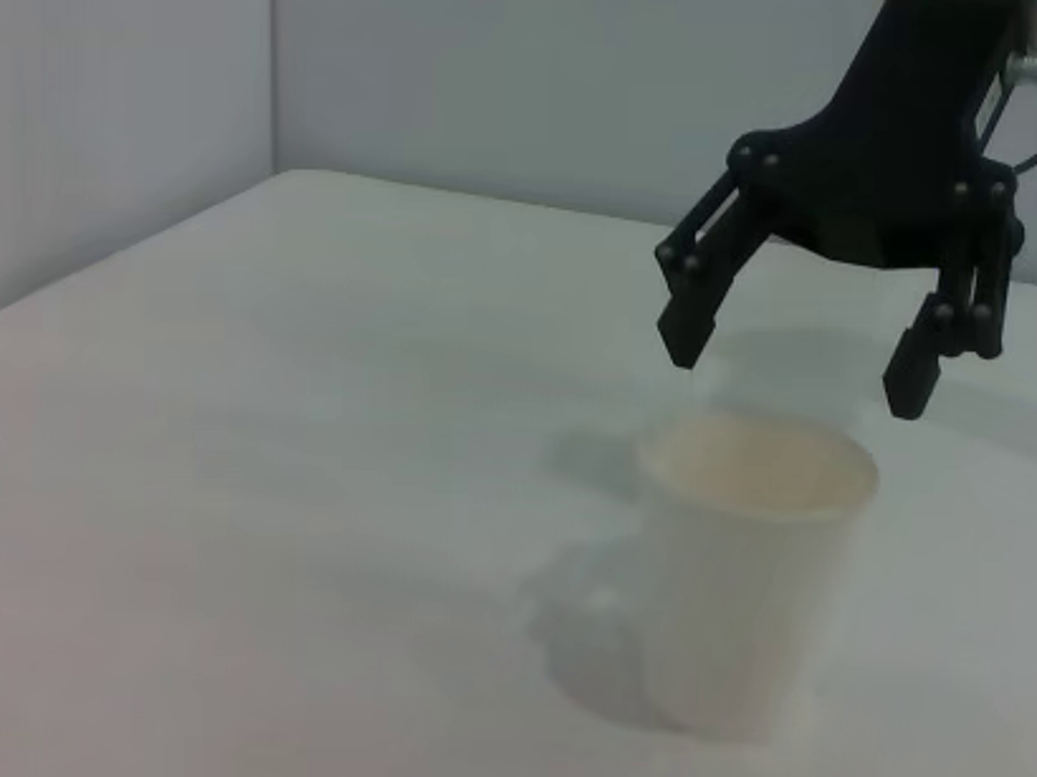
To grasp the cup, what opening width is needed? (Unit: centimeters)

5.7 cm

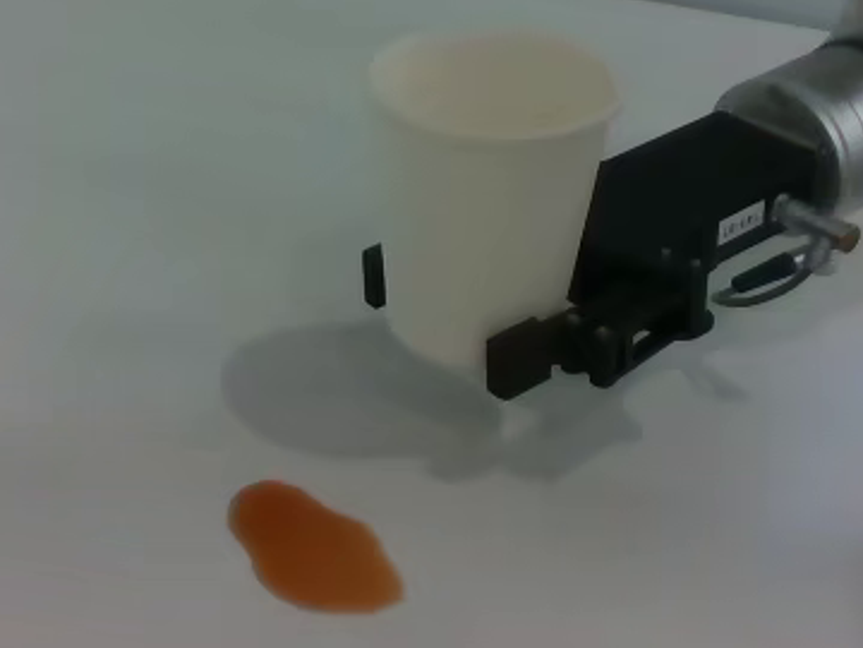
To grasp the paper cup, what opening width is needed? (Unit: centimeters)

6.2 cm

